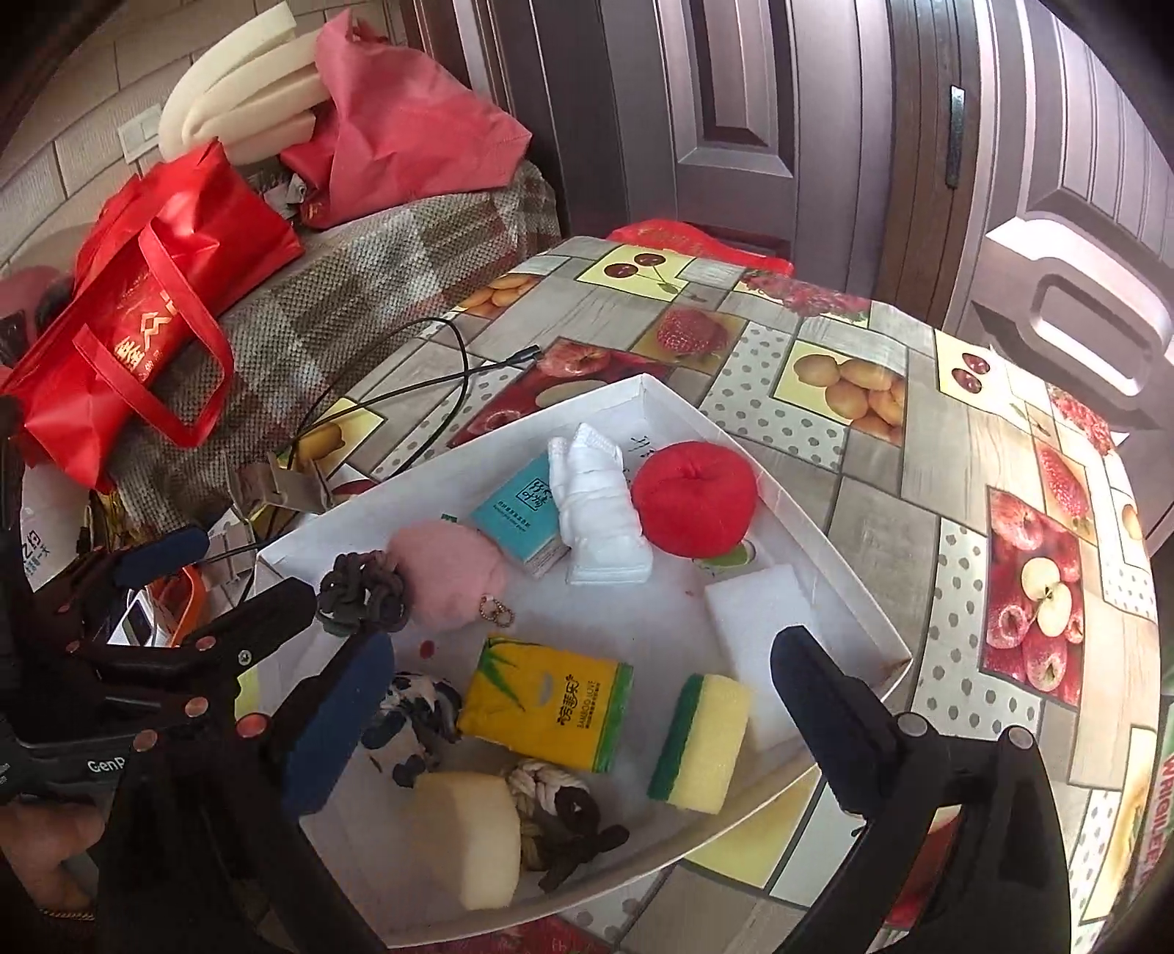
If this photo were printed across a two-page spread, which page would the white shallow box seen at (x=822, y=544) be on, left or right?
Right
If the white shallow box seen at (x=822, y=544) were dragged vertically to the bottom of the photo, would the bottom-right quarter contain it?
Yes
